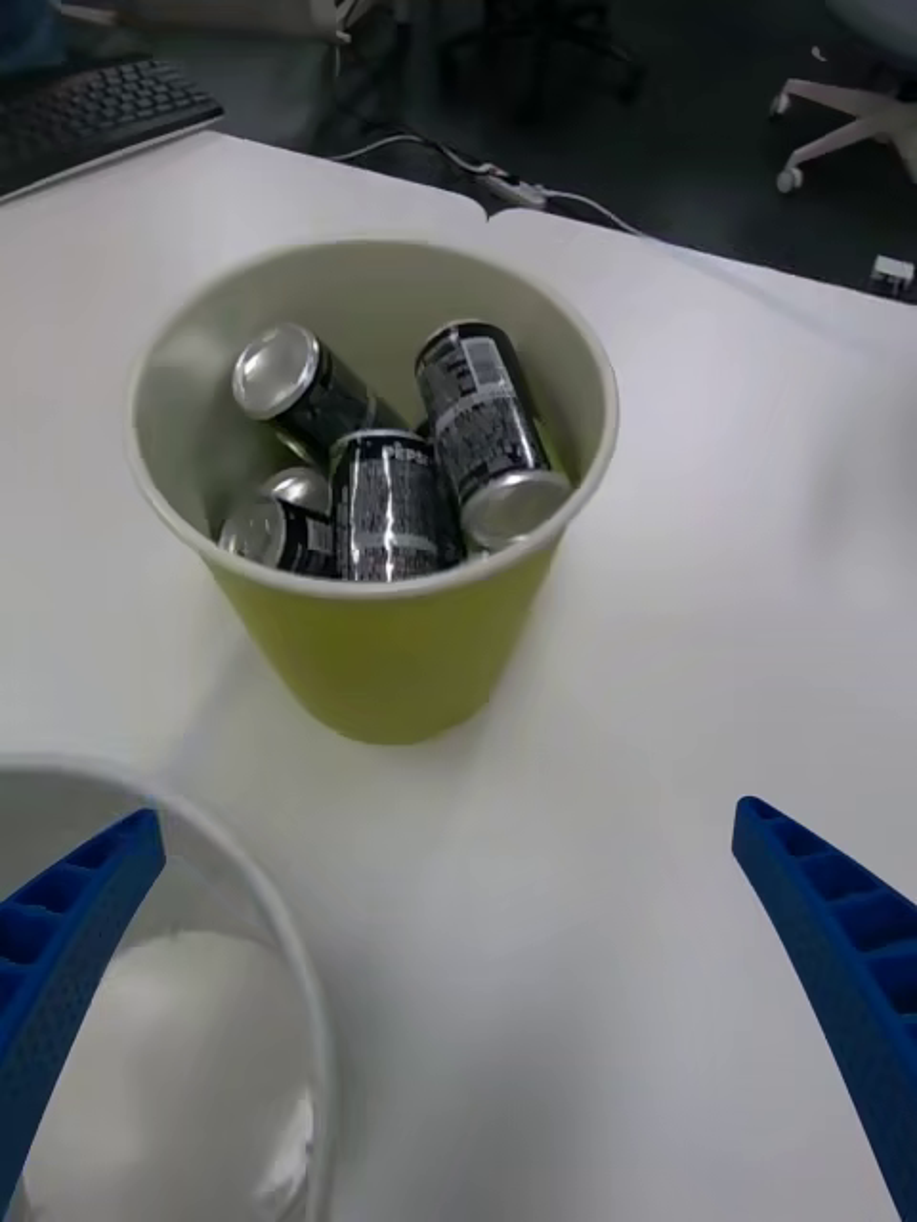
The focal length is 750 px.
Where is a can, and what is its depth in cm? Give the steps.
Pixel: (478, 405)
Edges: (436, 452), (533, 412)
Size in the image = √((533 − 436)² + (452 − 412)²) = 105 px
Real size ≈ 4.7 cm
Depth = focal length × real size / size in the image = 750 × 4.7 / 105 = 33.6 cm
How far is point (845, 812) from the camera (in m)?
0.456
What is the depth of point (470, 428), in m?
0.330
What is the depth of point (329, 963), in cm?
41.0
